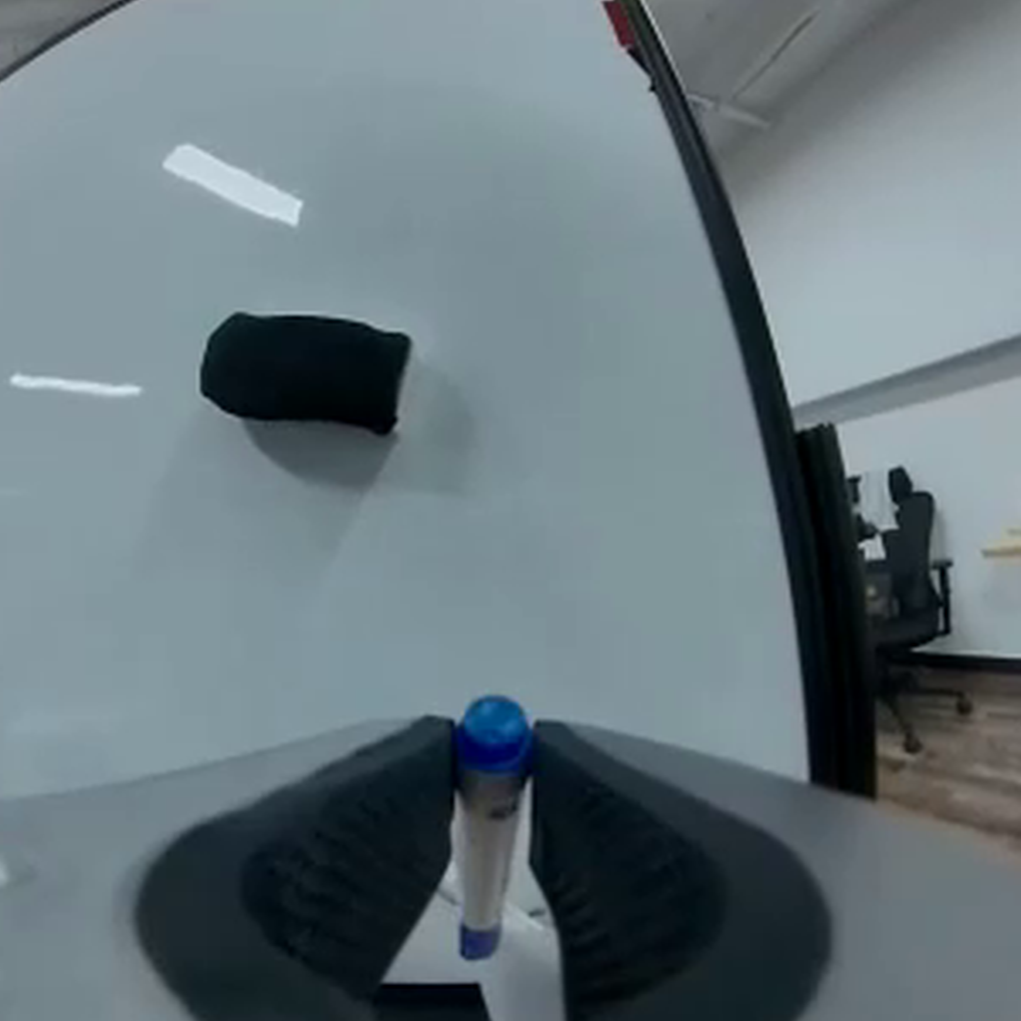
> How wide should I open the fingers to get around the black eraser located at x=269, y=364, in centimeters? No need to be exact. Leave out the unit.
5
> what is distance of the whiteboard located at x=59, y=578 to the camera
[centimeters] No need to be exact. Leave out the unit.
29
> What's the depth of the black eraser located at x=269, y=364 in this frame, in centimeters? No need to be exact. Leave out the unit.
25
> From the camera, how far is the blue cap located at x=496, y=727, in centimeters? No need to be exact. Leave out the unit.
10
